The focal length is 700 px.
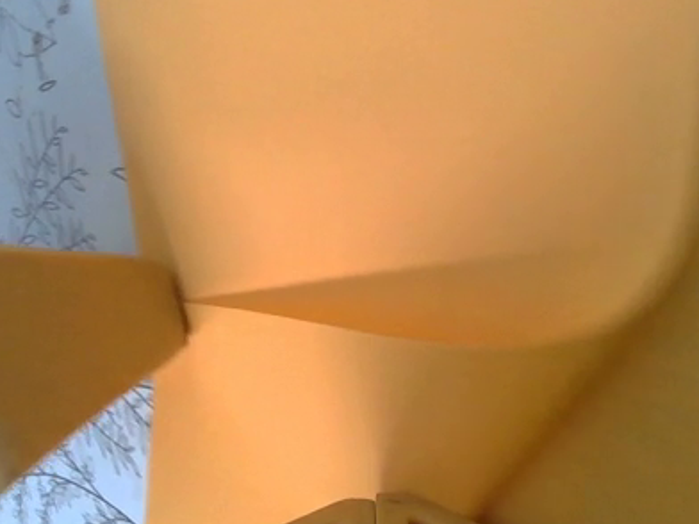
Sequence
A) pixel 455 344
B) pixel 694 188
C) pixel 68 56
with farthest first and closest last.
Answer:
pixel 68 56 → pixel 455 344 → pixel 694 188

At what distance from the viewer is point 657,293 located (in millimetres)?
63

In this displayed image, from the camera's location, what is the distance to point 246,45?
0.323 feet

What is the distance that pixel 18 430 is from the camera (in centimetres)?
9.5

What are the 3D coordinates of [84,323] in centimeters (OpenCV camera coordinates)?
(-3.9, 0.9, 10.5)

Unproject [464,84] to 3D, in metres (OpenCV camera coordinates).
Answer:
(0.012, -0.019, 0.074)

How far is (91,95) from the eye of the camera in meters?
0.131

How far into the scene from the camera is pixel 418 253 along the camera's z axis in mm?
83

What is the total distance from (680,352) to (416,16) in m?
0.044

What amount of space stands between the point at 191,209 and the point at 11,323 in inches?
1.27

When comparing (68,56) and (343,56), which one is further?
(68,56)

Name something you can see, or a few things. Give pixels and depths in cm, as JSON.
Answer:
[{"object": "curling paper", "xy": [407, 66], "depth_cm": 7.9}]

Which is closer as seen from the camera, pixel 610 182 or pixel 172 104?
pixel 610 182

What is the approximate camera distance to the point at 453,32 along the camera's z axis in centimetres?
7.4

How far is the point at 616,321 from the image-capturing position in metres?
0.066

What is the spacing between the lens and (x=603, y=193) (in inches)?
2.56

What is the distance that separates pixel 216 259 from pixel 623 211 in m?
0.067
